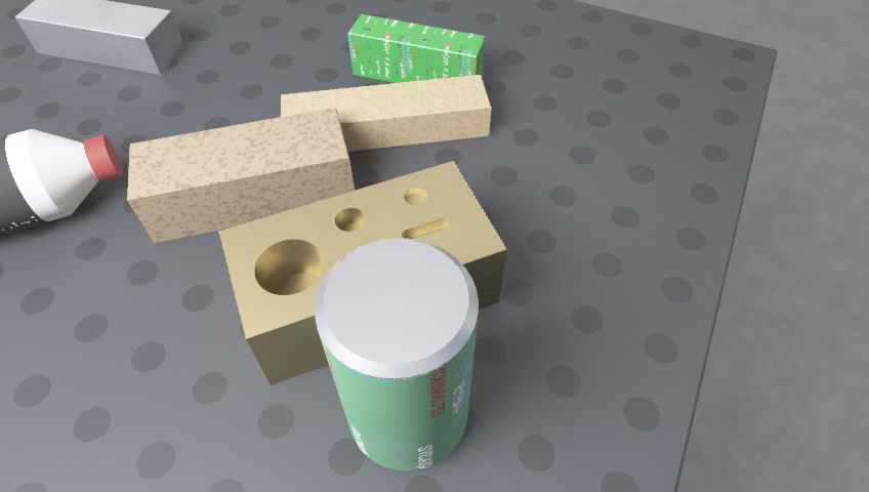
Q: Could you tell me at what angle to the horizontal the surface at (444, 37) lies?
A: 0 degrees.
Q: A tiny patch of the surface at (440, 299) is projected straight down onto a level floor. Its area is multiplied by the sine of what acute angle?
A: 90 degrees.
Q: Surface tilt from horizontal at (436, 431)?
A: 90 degrees.
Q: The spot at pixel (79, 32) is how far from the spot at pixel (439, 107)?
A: 31.6 centimeters.
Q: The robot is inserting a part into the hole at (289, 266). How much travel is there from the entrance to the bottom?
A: 3.4 centimeters.
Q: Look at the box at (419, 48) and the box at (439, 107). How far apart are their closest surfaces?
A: 0.6 centimeters.
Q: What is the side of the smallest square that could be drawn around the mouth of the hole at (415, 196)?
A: 1.4 centimeters.
